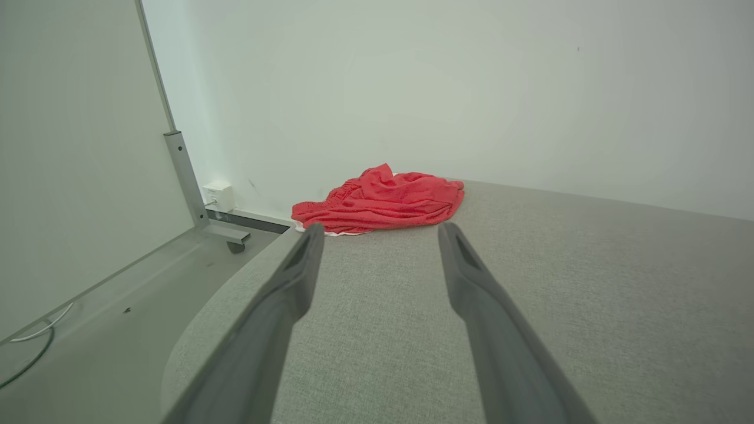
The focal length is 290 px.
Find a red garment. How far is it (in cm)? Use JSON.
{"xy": [380, 201], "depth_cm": 38.9}
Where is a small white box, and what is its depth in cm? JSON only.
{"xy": [218, 190], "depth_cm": 95.6}
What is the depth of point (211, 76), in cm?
82.8
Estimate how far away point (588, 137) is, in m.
0.59
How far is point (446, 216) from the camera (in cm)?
39.4
